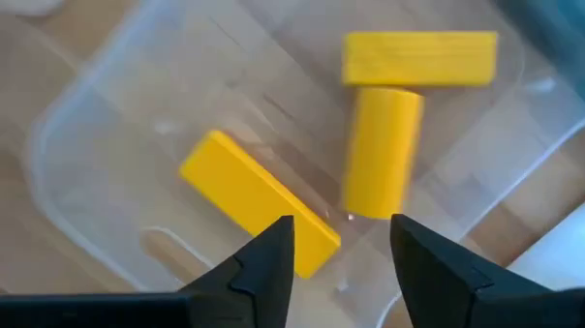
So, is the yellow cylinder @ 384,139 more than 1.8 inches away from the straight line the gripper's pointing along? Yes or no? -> no
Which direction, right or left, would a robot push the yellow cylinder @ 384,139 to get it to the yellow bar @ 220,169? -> left
